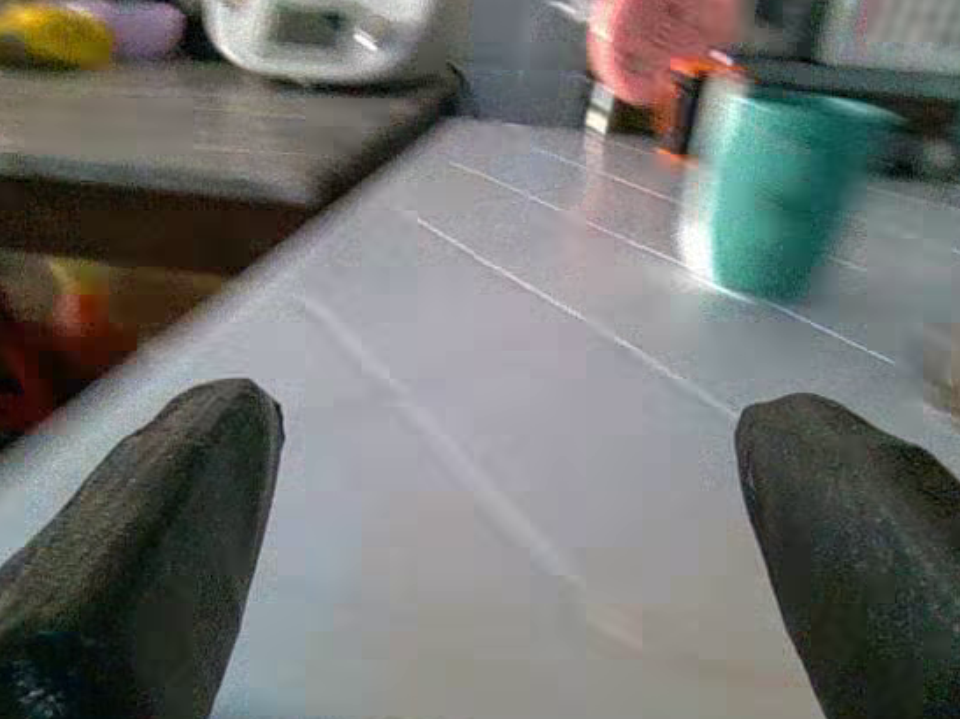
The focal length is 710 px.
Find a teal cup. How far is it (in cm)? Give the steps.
Location: (787, 153)
Edge pixels: (708, 146), (841, 218)
Size in the image = sqrt((841 - 708)^2 + (218 - 146)^2) = 151 px
Physical size: about 7.4 cm
Distance from the camera = focal length * physical size / size in the image = 710 * 7.4 / 151 = 34.8 cm
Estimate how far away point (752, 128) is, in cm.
32.7
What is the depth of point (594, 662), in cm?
15.8
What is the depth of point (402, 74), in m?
0.841
